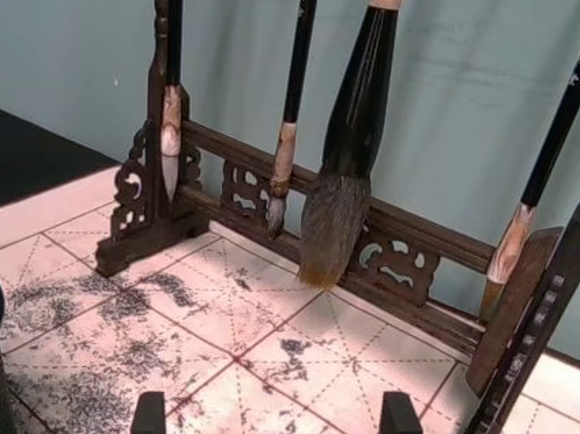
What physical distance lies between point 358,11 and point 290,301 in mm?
200

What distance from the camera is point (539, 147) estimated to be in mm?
335

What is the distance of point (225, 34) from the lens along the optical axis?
0.428m

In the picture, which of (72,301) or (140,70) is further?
(140,70)

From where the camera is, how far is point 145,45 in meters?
0.477

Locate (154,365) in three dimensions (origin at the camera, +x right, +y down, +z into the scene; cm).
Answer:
(-7.8, 8.5, 29.9)

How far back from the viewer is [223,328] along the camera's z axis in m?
0.334

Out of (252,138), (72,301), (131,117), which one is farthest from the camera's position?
(131,117)

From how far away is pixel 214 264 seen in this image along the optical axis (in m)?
0.393

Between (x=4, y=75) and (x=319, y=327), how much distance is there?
0.485 m

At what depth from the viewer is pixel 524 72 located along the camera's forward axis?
328 millimetres

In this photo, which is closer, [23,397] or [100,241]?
[23,397]

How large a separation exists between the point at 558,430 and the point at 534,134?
0.172m

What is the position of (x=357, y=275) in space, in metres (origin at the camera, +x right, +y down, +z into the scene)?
(0.037, 0.033, 0.298)

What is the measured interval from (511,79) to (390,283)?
149 mm

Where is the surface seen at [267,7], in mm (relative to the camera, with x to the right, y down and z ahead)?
(-17, -155, 401)

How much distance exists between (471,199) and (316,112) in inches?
4.96

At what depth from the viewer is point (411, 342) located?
0.346 meters

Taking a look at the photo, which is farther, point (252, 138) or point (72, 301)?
point (252, 138)

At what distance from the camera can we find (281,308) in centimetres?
35.9

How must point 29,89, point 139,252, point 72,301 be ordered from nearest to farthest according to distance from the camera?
1. point 72,301
2. point 139,252
3. point 29,89

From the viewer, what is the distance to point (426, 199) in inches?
15.15

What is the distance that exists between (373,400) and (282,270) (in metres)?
0.129
